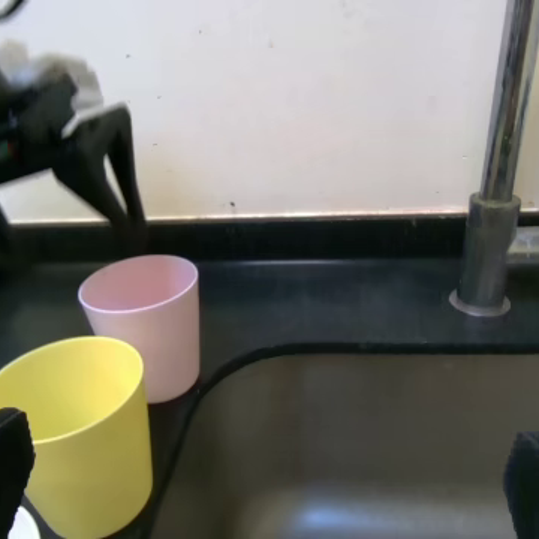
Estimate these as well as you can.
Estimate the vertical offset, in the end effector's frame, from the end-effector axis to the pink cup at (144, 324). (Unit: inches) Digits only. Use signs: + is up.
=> -3.5
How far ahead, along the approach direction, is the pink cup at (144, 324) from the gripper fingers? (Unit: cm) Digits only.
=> 17.3
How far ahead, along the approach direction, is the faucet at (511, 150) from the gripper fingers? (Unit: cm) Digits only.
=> 28.6
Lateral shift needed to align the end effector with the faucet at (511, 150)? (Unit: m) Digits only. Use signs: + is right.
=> 0.169
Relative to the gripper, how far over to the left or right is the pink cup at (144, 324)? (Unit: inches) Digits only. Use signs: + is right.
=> -3.1
